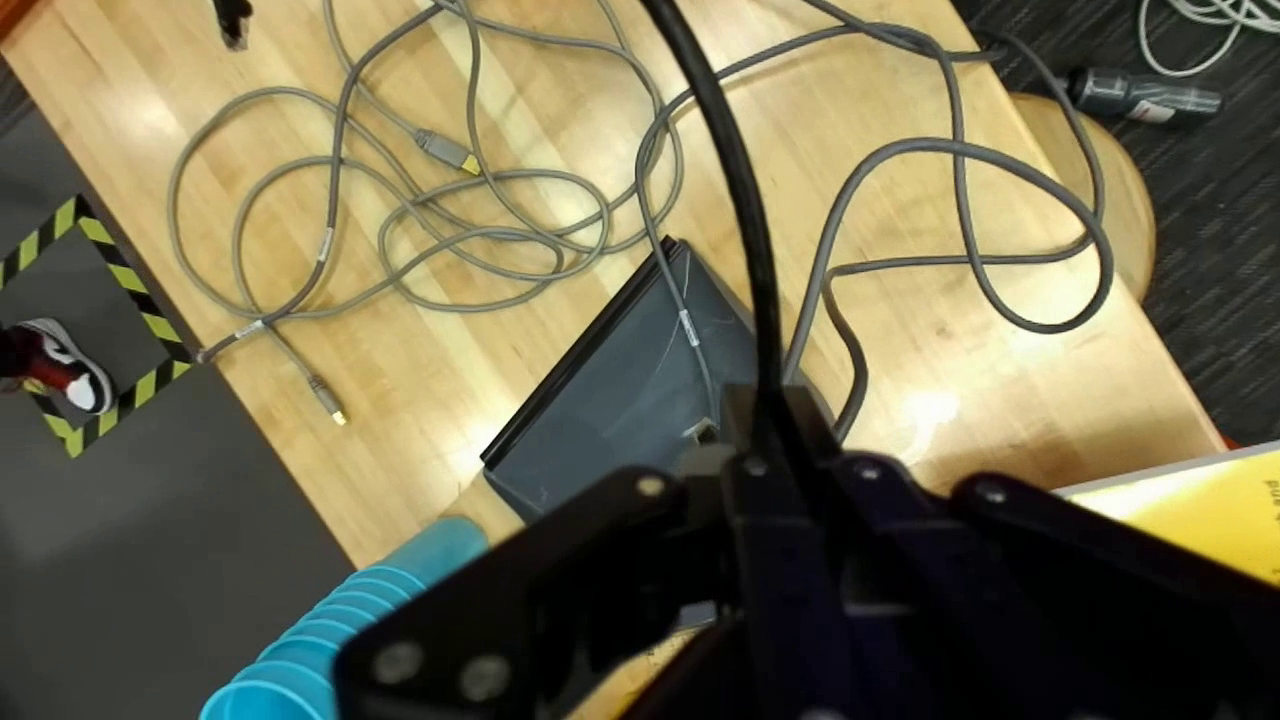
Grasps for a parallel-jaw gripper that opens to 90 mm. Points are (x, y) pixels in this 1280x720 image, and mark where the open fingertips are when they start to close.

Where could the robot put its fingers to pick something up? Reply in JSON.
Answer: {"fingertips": [[949, 179], [973, 126]]}

